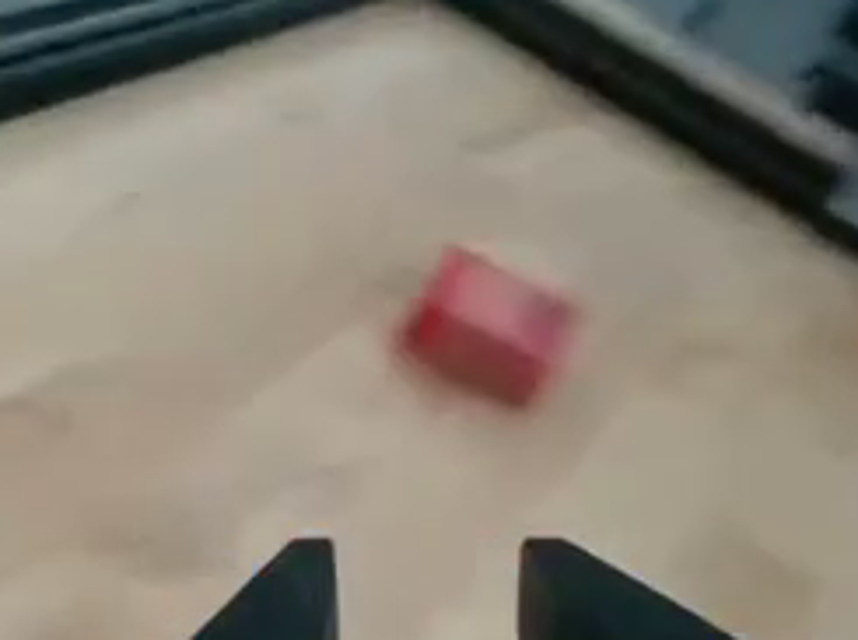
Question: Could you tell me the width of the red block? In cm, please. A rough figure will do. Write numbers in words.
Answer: Five centimetres

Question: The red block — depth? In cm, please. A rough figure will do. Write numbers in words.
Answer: Forty-one centimetres

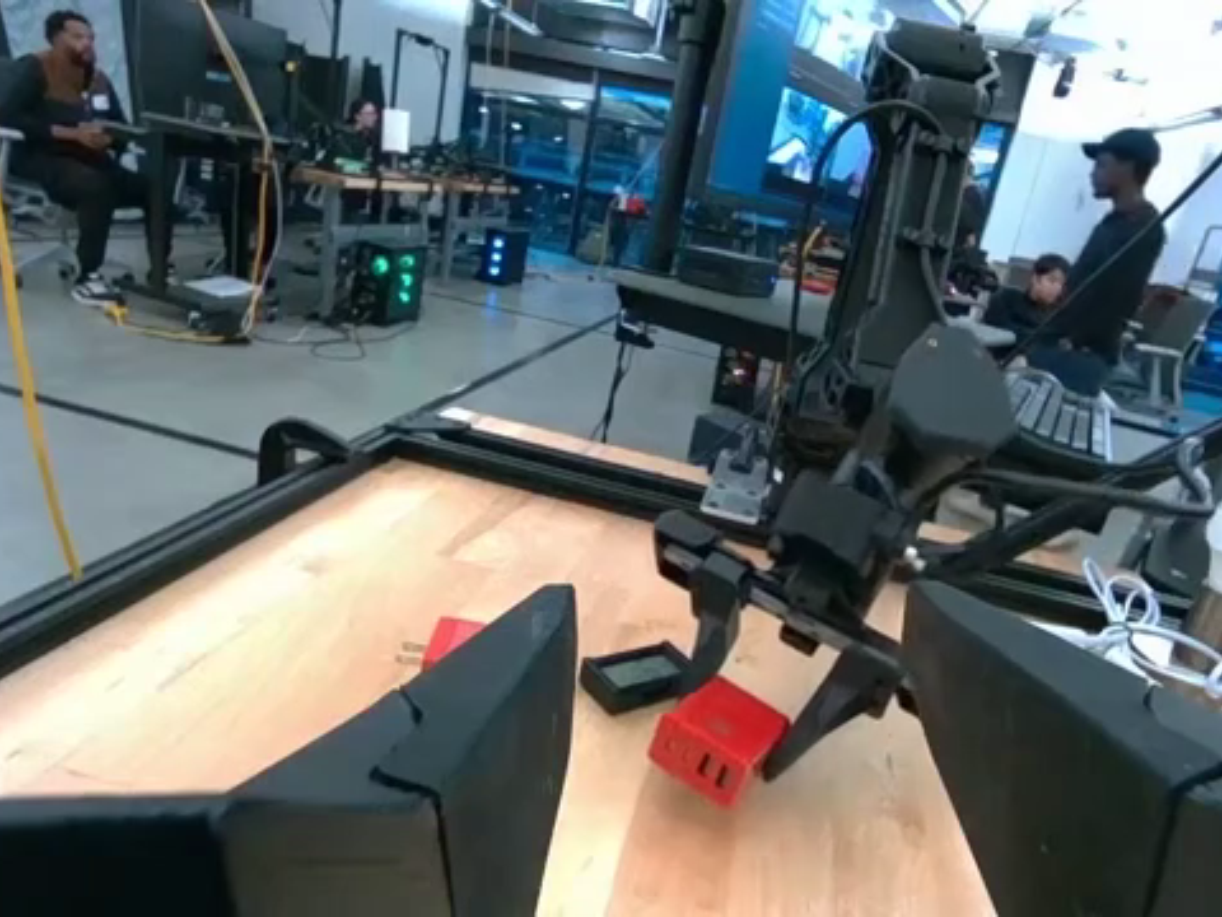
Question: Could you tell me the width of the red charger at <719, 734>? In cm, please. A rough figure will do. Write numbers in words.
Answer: Four centimetres

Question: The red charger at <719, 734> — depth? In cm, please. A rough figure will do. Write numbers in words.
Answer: Thirty-seven centimetres

